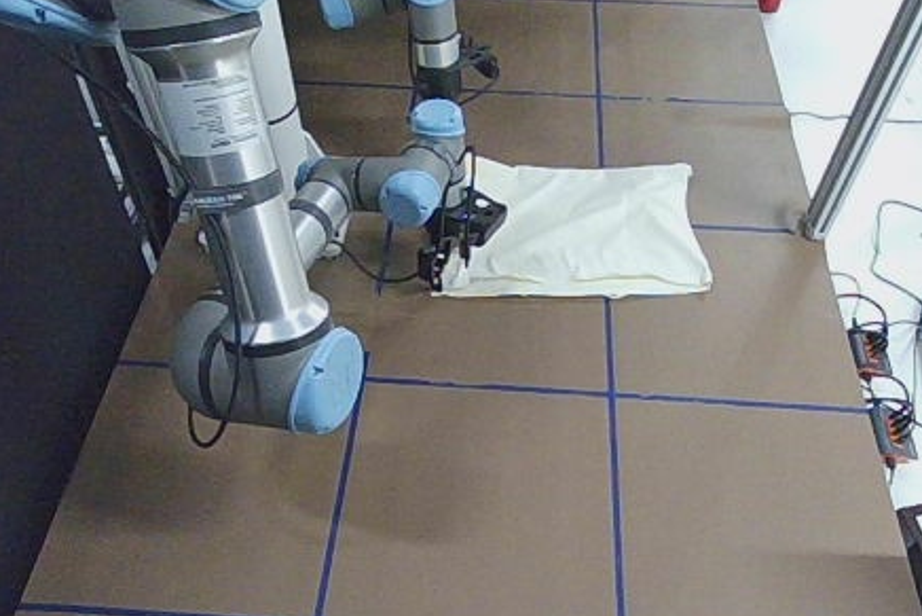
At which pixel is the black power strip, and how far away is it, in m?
(893, 422), 1.282 m
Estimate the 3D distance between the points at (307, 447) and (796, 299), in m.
0.866
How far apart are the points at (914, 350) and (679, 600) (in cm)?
73.9
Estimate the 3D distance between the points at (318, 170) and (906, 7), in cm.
86.6
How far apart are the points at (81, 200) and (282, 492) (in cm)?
54.8
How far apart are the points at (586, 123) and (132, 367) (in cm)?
102.3
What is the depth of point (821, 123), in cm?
180.6
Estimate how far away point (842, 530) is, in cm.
110.0
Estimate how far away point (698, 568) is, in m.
1.069
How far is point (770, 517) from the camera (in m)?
1.112
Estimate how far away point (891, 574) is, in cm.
106.1
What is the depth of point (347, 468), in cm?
115.6
